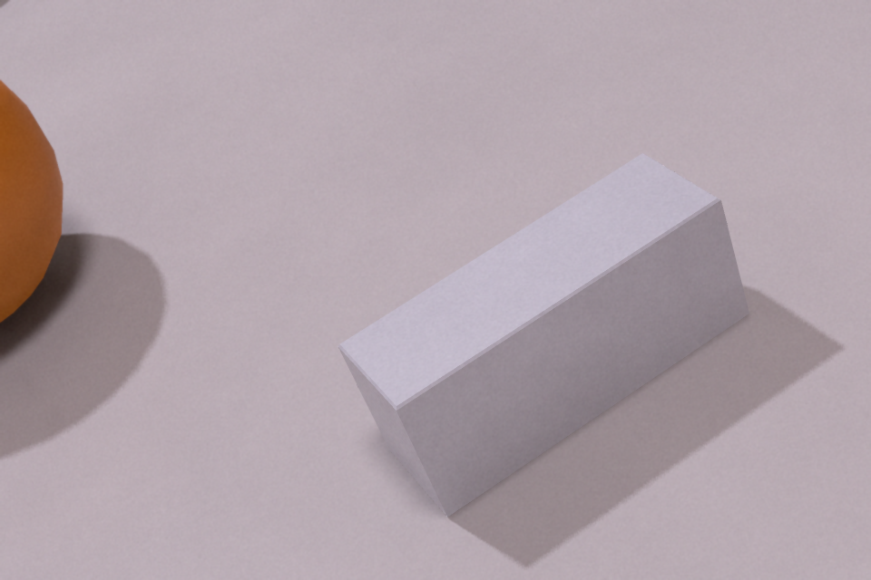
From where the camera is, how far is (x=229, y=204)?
36.7 centimetres

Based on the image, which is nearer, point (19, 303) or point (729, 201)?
point (729, 201)

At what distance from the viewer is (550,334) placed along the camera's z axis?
9.84 inches

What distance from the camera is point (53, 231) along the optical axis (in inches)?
13.58

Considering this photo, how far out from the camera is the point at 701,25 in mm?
359

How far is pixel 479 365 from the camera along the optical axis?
24.5 cm

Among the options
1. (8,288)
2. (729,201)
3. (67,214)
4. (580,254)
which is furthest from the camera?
(67,214)

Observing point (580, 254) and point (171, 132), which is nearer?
point (580, 254)

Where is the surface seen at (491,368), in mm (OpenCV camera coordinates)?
(10, 14, 247)

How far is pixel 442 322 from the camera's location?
254 mm

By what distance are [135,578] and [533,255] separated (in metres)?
0.10

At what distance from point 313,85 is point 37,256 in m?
0.10

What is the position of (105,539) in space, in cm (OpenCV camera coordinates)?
(-6.6, 5.0, 28.4)

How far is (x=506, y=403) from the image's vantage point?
25.2 centimetres

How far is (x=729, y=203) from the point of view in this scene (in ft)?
0.99

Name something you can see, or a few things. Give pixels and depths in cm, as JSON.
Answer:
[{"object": "block", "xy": [548, 329], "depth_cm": 24.9}]

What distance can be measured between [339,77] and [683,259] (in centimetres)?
16.9

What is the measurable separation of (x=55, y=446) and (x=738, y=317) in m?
0.15
